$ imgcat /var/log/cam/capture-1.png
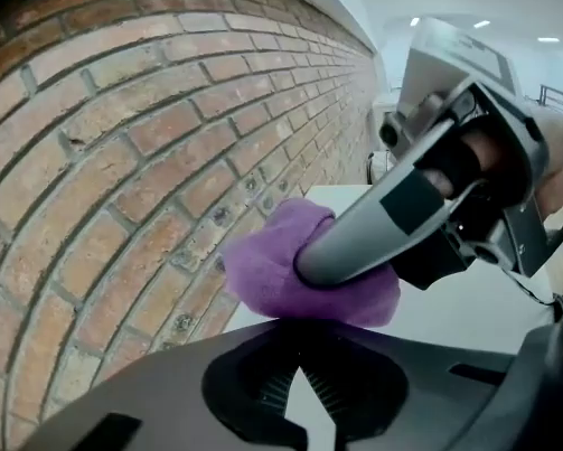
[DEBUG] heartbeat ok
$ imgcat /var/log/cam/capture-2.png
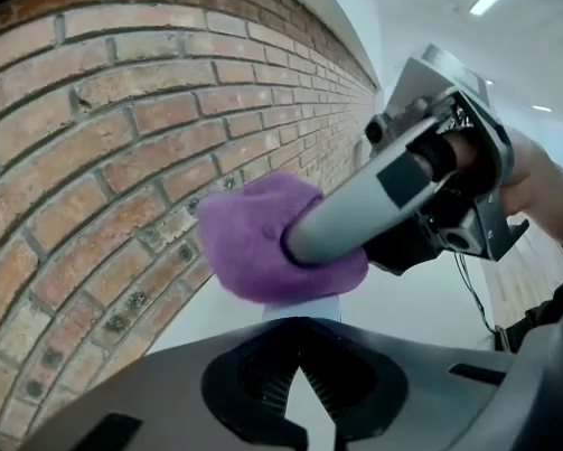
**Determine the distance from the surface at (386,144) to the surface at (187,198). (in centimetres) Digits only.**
31.3

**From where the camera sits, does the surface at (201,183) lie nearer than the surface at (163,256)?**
No.

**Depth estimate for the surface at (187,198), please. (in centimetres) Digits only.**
29.3

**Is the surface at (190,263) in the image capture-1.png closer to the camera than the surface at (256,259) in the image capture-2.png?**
No.

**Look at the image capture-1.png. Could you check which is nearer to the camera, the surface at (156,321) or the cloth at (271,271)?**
cloth at (271,271)

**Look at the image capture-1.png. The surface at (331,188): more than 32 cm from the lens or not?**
Yes.

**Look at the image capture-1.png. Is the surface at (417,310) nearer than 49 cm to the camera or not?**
Yes.

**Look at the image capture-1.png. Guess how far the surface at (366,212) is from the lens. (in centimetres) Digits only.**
8.1

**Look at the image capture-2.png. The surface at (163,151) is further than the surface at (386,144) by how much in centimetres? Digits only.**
10.8

